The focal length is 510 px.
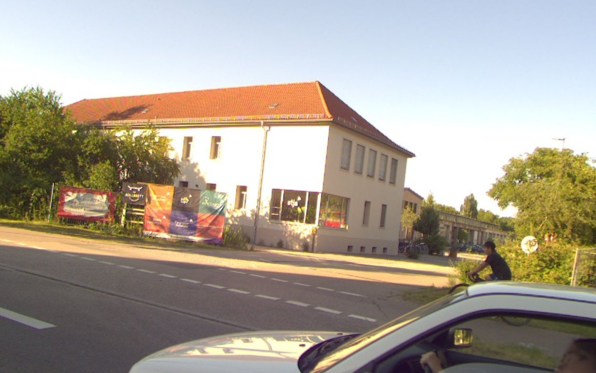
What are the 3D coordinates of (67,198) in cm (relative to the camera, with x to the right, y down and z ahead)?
(-1117, 55, 2422)

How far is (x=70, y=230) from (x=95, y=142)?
21.8ft

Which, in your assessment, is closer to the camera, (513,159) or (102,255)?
(102,255)

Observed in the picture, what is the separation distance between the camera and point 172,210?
25.1 metres

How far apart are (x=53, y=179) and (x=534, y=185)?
24074mm

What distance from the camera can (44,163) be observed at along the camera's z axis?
88.5 ft

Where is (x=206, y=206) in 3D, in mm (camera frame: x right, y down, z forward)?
(-4589, 971, 25323)

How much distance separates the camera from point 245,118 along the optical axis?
1504 inches

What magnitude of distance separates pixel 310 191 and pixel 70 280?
81.2 feet

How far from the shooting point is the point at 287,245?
34.4 meters

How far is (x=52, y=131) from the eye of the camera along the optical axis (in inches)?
1095

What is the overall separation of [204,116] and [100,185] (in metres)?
18.1

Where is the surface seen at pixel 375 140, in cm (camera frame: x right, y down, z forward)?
(559, -320, 3844)

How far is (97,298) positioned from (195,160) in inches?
1272

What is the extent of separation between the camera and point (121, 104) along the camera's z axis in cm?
5387

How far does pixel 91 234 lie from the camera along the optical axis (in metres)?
22.5

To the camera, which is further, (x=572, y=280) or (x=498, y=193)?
(x=498, y=193)

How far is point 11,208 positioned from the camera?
24.3m

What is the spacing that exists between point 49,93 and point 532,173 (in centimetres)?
2609

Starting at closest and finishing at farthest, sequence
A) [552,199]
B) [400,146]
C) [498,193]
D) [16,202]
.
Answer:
[552,199]
[16,202]
[498,193]
[400,146]

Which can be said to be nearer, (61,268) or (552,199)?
(61,268)

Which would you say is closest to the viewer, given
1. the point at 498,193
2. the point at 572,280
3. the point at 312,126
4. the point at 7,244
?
the point at 7,244

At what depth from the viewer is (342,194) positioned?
3564 cm
